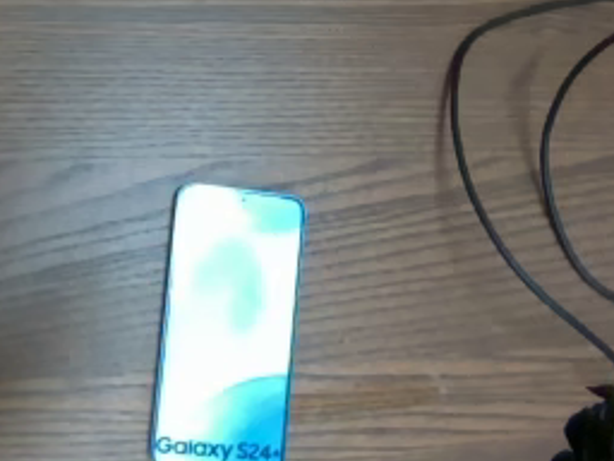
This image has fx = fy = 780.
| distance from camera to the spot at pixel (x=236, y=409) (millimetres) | 443 |
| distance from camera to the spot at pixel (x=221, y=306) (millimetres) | 443 |
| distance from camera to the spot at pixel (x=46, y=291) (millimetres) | 416 |
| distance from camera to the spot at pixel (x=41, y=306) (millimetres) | 415 |
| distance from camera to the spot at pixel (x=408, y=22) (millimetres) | 502 |
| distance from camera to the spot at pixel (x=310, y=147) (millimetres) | 475 |
